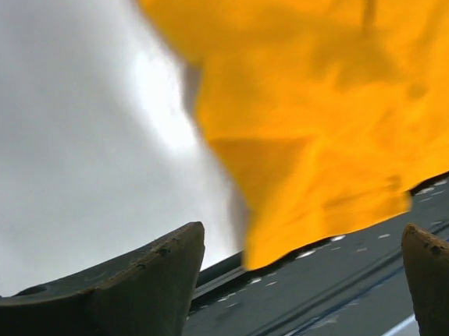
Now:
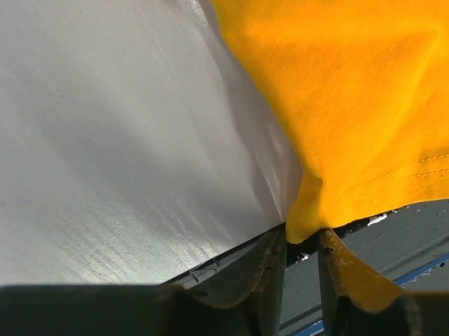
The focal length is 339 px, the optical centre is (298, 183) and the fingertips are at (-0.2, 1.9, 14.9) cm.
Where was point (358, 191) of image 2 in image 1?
[286, 228]
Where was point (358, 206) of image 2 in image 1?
[288, 239]
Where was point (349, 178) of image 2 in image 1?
[278, 219]
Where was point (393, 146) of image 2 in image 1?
[305, 199]
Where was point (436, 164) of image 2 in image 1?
[334, 210]
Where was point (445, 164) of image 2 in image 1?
[340, 210]
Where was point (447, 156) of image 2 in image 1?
[341, 205]
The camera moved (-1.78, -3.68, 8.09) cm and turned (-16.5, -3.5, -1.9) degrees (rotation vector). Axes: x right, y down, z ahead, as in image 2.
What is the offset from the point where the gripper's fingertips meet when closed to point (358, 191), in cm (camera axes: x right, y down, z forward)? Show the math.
Same point in image 1: (286, 228)
Lens distortion: small
Without the rotation = (286, 228) rotated by (16.5, 3.5, 1.9) degrees = (307, 130)
Disparity in y = 130 − 191 = -61 px
Pixels from centre = 130 − 183 = -53 px
Depth = (focal length × move down − pixels from centre × move ahead) ÷ disparity = (339 × (-3.68) − (-53) × 8.09) ÷ (-61) = (-1247.52 − (-428.77)) ÷ (-61) = -818.75 ÷ (-61) = 13.4 cm
Right of the camera = (x − centre x) × depth ÷ focal length = (358 − 298) × 13.4 ÷ 339 = 2.4 cm
Down from the camera = (y − centre y) × depth ÷ focal length = (191 − 183) × 13.4 ÷ 339 = 0.3 cm
Offset = (right, down, depth) − fingertips = (2.4, 0.3, 13.4) − (-0.2, 1.9, 14.9) = (2.6, -1.6, -1.5) cm
Between the fingers? no
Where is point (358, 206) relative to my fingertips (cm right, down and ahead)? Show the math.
Same point in image 1: (288, 239)
Lens distortion: small
Without the rotation = (288, 239) rotated by (16.5, 3.5, 1.9) degrees = (309, 141)
Disparity in y = 141 − 206 = -65 px
Pixels from centre = 141 − 183 = -42 px
Depth = (focal length × move down − pixels from centre × move ahead) ÷ disparity = (339 × (-3.68) − (-42) × 8.09) ÷ (-65) = (-1247.52 − (-339.78)) ÷ (-65) = -907.74 ÷ (-65) = 14.0 cm
Right of the camera = (x − centre x) × depth ÷ focal length = (358 − 298) × 14.0 ÷ 339 = 2.5 cm
Down from the camera = (y − centre y) × depth ÷ focal length = (206 − 183) × 14.0 ÷ 339 = 0.9 cm
Offset = (right, down, depth) − fingertips = (2.5, 0.9, 14.0) − (-0.2, 1.9, 14.9) = (2.7, -1.0, -0.9) cm
Between the fingers? maybe
